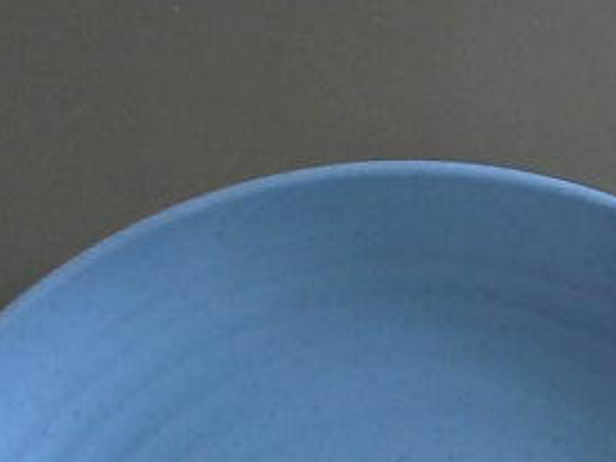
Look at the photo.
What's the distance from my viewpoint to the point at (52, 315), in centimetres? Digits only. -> 20.4
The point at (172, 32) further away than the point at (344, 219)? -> yes
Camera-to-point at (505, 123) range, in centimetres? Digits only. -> 22.4
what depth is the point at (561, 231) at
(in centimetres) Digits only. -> 19.4
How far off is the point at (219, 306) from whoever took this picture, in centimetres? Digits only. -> 21.0
